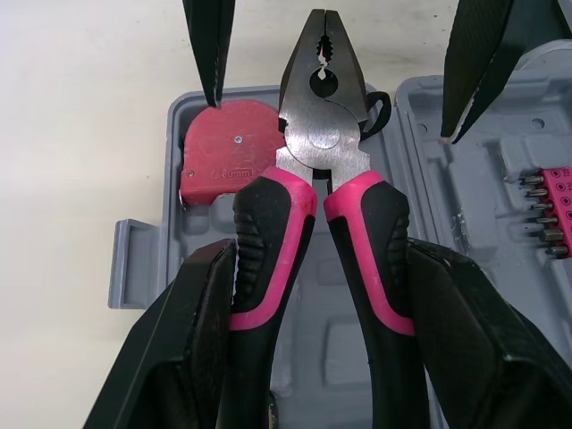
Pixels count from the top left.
- depth at the surface at x=389, y=242: 0.088 metres
- the surface at x=501, y=26 distance from lens: 0.090 metres
- farther one between the surface at x=368, y=217 and the surface at x=534, y=134: the surface at x=534, y=134
- the surface at x=427, y=187 depth: 0.176 metres
- depth of the surface at x=457, y=91: 0.108 metres
- sensor-to-surface at x=83, y=68 distance: 0.234 metres
- est. distance the surface at x=83, y=68 to the surface at x=427, y=187: 0.232 metres
